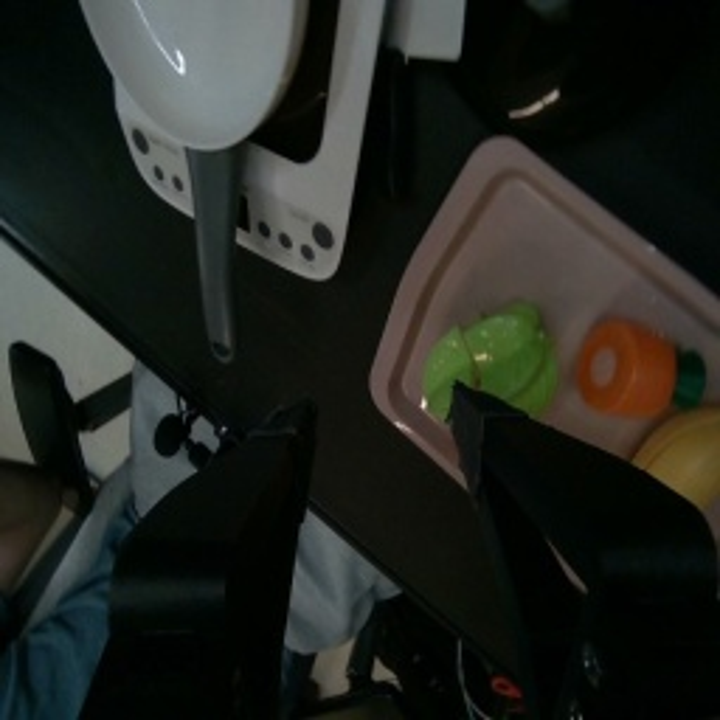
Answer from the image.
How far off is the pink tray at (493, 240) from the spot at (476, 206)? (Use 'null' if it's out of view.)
about 2.0 centimeters
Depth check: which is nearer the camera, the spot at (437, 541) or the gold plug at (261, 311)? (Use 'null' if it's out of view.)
null
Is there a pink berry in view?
no
